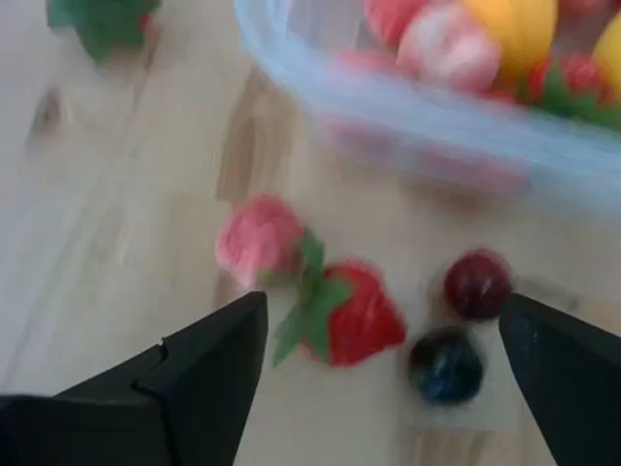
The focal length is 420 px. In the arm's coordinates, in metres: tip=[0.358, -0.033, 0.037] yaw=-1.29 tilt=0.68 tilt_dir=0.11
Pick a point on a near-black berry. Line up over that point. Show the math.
Near-black berry: at (446, 366)
Where the gripper would land: (376, 317)
Offset right in the picture ~ 0.021 m
Offset up in the picture ~ -0.013 m
Picture right, in the arm's axes = (cos(yaw), sin(yaw)) = (cos(-1.29), sin(-1.29)) = (0.277, -0.961)
Picture up, in the arm's axes = (-sin(yaw), cos(yaw)) = (0.961, 0.277)
Move = offset right * picture right + offset up * picture up = 0.021 * (0.277, -0.961) + (-0.013) * (0.961, 0.277) = (-0.007, -0.024) m
New position = tip + move = (0.358, -0.033) + (-0.007, -0.024) = (0.351, -0.057) m
Distance to move = sqrt((-0.007)**2 + (-0.024)**2) = 0.025 m
Lined up to begin with (within 0.02 m)? 0.025 >= 0.02, so no
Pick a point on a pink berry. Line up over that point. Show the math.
Pink berry: at (263, 240)
Where the gripper would land: (376, 317)
Offset right in the picture ~ -0.033 m
Offset up in the picture ~ 0.022 m
Picture right, in the arm's axes = (cos(yaw), sin(yaw)) = (cos(-1.29), sin(-1.29)) = (0.277, -0.961)
Picture up, in the arm's axes = (-sin(yaw), cos(yaw)) = (0.961, 0.277)
Move = offset right * picture right + offset up * picture up = -0.033 * (0.277, -0.961) + 0.022 * (0.961, 0.277) = (0.012, 0.038) m
New position = tip + move = (0.358, -0.033) + (0.012, 0.038) = (0.370, 0.005) m
Distance to move = sqrt(0.012**2 + 0.038**2) = 0.040 m
Lined up to begin with (within 0.02 m)? 0.040 >= 0.02, so no
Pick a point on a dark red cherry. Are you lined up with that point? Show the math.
Dark red cherry: at (476, 284)
Where the gripper would land: (376, 317)
Offset right in the picture ~ 0.032 m
Offset up in the picture ~ 0.011 m
Picture right, in the arm's axes = (cos(yaw), sin(yaw)) = (cos(-1.29), sin(-1.29)) = (0.277, -0.961)
Picture up, in the arm's axes = (-sin(yaw), cos(yaw)) = (0.961, 0.277)
Move = offset right * picture right + offset up * picture up = 0.032 * (0.277, -0.961) + 0.011 * (0.961, 0.277) = (0.019, -0.028) m
New position = tip + move = (0.358, -0.033) + (0.019, -0.028) = (0.377, -0.061) m
Distance to move = sqrt(0.019**2 + (-0.028)**2) = 0.034 m
Lined up (within 0.02 m)? 0.034 >= 0.02, so no
